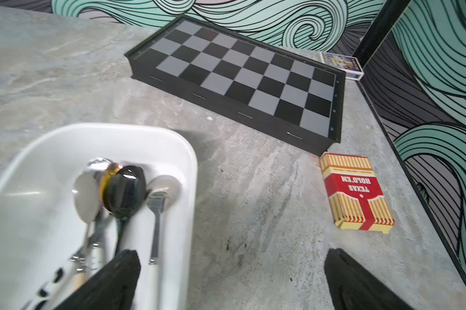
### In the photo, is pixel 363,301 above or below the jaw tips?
below

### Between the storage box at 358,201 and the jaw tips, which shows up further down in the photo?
the jaw tips

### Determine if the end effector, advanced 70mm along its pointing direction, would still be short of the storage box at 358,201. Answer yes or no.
yes

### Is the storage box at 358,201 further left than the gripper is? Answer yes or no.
no

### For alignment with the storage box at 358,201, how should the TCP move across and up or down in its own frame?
164mm to the right, then 80mm down

